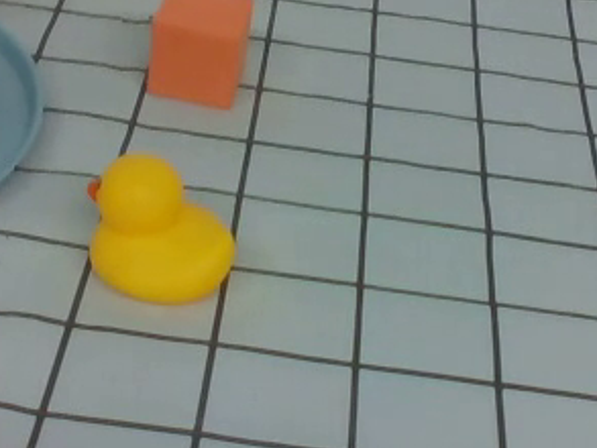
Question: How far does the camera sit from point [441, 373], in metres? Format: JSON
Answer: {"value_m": 0.413}

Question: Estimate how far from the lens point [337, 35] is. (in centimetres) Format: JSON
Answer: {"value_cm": 56.4}

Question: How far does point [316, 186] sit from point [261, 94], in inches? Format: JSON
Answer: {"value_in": 2.5}

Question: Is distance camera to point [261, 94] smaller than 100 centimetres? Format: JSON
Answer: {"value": true}

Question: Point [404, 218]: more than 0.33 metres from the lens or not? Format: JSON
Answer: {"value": true}

